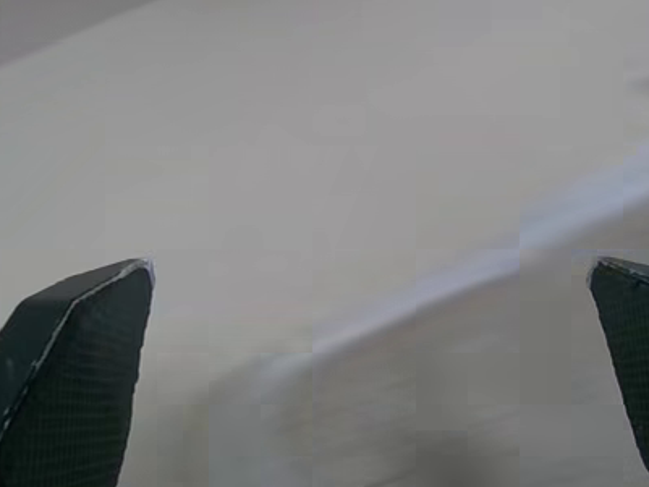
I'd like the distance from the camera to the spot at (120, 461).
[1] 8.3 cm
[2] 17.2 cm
[1]
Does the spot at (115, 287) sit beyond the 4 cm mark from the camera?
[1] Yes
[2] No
[1]
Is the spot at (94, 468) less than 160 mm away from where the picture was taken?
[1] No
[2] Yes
[2]
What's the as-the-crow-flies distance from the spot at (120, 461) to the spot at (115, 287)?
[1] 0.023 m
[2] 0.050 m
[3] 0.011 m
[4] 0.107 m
[1]
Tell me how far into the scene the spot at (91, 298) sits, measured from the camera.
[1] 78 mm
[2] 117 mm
[1]
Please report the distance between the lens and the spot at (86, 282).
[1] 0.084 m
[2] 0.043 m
[1]
